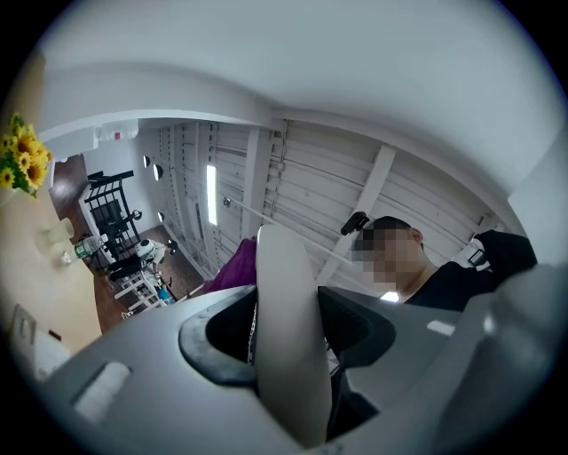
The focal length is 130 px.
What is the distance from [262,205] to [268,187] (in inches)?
14.52

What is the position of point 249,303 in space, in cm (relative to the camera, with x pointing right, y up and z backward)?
(-2.4, -5.2, -7.9)

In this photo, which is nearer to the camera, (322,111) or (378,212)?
(322,111)

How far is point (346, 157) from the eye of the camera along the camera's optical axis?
58.54 inches

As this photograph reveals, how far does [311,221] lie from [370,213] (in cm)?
86.1

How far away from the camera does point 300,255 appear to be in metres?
0.110

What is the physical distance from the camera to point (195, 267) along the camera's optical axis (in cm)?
475.6

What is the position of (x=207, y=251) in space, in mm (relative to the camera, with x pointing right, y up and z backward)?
(-2672, -905, -4113)

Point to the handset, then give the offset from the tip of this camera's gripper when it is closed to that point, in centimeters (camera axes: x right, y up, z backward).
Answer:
(287,347), offset (-0.7, -1.9, 4.8)

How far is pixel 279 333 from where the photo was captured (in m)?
0.068

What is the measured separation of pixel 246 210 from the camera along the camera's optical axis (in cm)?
226.4

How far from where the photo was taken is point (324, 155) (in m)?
1.616

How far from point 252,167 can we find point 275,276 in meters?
2.009

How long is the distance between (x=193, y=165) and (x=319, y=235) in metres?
4.097

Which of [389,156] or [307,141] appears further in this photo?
[307,141]

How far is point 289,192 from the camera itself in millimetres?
2079

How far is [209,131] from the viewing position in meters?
2.520

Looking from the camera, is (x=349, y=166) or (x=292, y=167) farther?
(x=292, y=167)
